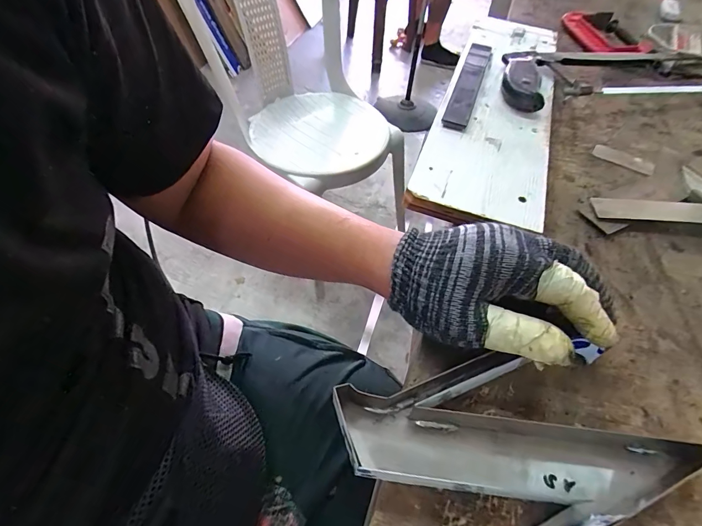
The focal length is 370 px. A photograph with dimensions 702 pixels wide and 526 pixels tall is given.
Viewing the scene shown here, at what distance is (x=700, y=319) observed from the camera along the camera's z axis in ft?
0.948

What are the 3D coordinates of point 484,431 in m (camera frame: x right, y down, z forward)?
(0.085, 0.107, 0.235)

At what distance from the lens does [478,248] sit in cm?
24.1

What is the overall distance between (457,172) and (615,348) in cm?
19.7

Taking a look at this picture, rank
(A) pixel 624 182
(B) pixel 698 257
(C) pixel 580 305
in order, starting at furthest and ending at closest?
(A) pixel 624 182 > (B) pixel 698 257 > (C) pixel 580 305

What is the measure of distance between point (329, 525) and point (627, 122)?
1.850 ft

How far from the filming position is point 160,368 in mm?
276

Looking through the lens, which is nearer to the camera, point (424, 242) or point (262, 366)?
point (424, 242)

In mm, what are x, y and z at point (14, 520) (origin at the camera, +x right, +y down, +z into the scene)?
(-189, 144, 208)

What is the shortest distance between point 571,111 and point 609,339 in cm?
34.9

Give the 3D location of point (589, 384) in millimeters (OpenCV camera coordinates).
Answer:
(164, 83, 254)

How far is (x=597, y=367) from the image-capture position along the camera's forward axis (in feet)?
0.858

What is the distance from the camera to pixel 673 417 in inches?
9.65

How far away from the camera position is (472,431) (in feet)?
0.765

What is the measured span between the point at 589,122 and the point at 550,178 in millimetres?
130

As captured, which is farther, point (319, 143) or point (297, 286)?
point (297, 286)

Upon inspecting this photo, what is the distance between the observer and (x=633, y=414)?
0.806 ft

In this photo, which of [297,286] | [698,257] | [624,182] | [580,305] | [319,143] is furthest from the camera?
[297,286]

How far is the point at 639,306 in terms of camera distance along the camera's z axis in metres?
0.294

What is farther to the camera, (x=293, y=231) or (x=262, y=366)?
(x=262, y=366)

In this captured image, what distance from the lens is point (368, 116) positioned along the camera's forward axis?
3.519 ft

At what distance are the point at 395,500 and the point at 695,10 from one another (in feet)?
2.891
